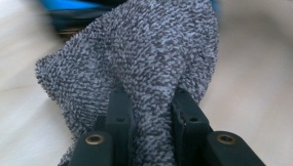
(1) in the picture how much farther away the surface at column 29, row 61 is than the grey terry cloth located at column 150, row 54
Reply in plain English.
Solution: The additional distance from the camera to the surface at column 29, row 61, beyond the grey terry cloth located at column 150, row 54, is 2.3 in.
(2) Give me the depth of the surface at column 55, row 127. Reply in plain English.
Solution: The depth at the surface at column 55, row 127 is 5.1 in.
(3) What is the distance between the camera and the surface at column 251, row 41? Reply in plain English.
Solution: The camera sees the surface at column 251, row 41 at a depth of 8.3 in.
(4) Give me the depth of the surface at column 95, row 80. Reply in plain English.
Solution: Measured from the camera, the surface at column 95, row 80 is 3.7 in away.
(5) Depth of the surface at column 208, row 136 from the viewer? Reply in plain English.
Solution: The depth at the surface at column 208, row 136 is 2.7 in.
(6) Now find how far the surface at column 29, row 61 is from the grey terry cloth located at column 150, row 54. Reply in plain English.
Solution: The distance of the grey terry cloth located at column 150, row 54 from the surface at column 29, row 61 is about 3.9 in.
